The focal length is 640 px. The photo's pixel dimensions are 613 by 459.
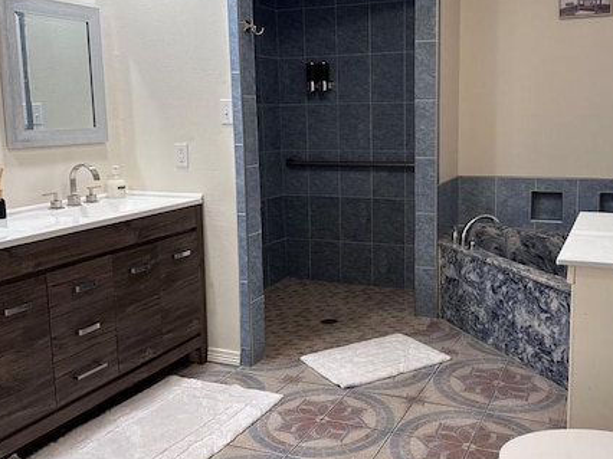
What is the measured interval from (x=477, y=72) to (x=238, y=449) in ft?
8.70

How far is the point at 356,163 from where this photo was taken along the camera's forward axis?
4348mm

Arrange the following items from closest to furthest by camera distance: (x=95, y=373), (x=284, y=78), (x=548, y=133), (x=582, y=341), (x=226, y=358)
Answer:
(x=582, y=341) < (x=95, y=373) < (x=226, y=358) < (x=548, y=133) < (x=284, y=78)

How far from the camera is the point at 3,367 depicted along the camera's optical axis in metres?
2.22

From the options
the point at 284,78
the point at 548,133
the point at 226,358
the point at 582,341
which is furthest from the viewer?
the point at 284,78

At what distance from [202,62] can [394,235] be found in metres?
1.94

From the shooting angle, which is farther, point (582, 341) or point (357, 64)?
point (357, 64)

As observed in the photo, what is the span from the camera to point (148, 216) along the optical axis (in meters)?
2.80

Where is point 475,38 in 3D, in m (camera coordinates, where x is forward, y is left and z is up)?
(3.84, -1.05, 1.18)

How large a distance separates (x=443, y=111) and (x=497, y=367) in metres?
1.47

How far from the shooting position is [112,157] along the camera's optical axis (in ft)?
10.6

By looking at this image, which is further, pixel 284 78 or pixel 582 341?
pixel 284 78

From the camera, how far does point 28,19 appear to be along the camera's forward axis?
2766 millimetres

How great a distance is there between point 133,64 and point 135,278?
109 cm

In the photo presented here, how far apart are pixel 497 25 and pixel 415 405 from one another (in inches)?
93.3

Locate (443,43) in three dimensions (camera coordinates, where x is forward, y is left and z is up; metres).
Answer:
(3.51, -0.77, 1.05)

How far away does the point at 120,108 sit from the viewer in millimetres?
3219

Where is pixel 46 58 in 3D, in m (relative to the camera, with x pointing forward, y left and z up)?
(2.86, 1.13, 0.75)

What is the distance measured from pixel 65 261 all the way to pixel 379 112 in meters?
2.45

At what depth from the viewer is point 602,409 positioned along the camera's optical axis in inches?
75.5

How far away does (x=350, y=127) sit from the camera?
4.36 metres

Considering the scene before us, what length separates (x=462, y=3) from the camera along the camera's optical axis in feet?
12.5

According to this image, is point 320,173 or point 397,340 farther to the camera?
point 320,173
